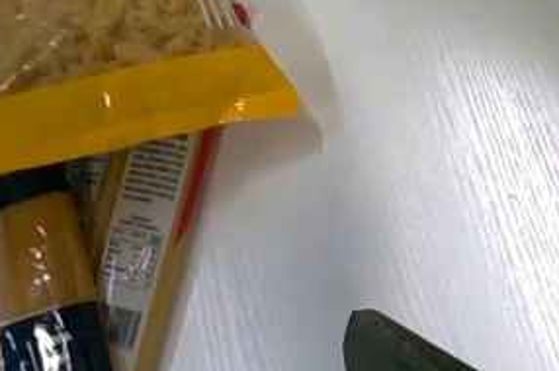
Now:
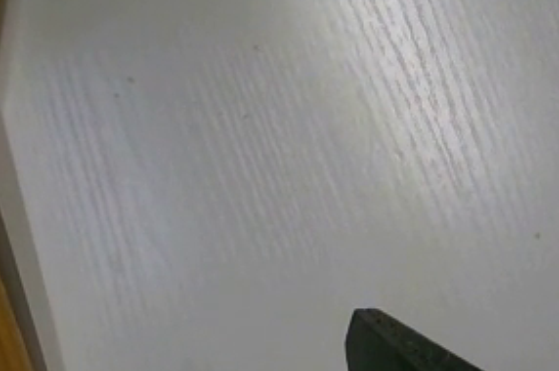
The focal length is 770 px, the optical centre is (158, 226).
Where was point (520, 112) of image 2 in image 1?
out of view
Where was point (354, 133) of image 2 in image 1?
out of view
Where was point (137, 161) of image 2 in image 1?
out of view
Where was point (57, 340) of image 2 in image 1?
out of view
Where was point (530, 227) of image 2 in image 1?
out of view
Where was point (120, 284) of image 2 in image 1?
out of view
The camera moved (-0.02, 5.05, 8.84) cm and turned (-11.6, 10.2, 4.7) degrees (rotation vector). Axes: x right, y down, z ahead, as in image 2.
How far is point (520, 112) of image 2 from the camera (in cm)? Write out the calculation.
In image 1: out of view, so can't triangulate
Depth by eye ≈ 23.5 cm
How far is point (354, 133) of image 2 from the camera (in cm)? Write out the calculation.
In image 1: out of view, so can't triangulate
Depth by eye ≈ 25.5 cm
